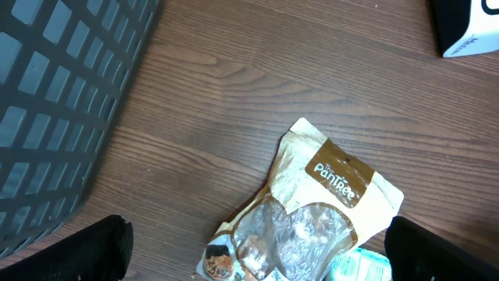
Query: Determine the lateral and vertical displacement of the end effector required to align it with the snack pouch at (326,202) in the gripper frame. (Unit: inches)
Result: Right by 3.4 in, down by 4.6 in
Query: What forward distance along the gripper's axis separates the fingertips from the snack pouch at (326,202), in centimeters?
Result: 15.6 cm
